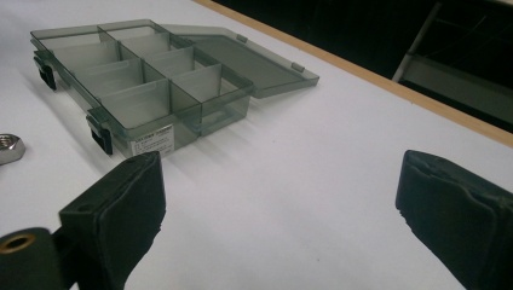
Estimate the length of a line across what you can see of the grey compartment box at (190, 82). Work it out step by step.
Real span ≈ 28.2 cm
Edge pixels: (73, 95), (306, 70)
Span in the image = sqrt((306 - 73)^2 + (95 - 70)^2) = 234 px
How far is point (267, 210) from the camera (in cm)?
20.1
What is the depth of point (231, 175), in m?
0.221
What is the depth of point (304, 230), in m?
0.194
